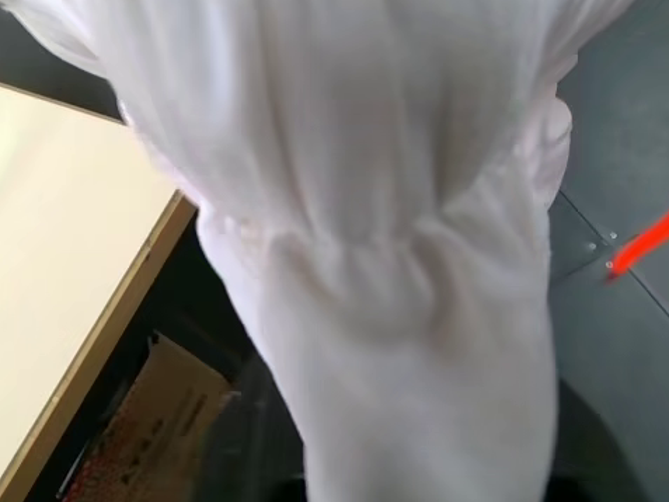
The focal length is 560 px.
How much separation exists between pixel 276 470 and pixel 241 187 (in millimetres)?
31

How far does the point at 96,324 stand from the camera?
0.853 ft

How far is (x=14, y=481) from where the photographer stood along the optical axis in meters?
0.246

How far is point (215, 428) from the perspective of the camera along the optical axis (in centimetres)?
6.2

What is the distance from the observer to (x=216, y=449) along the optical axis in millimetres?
60

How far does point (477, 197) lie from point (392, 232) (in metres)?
0.011

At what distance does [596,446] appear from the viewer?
62 mm

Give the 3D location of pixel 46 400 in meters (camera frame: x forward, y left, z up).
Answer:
(0.245, 0.130, -0.068)

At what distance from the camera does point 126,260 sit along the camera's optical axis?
0.268 m

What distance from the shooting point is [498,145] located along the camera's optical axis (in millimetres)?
64

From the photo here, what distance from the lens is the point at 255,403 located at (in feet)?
0.206

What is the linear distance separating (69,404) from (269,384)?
0.782ft

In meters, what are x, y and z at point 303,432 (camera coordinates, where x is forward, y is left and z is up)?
(0.058, 0.003, -0.019)

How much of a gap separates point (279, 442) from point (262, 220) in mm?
25

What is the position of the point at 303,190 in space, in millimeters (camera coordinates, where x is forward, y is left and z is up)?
(61, 3, 7)

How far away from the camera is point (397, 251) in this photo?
0.201 ft
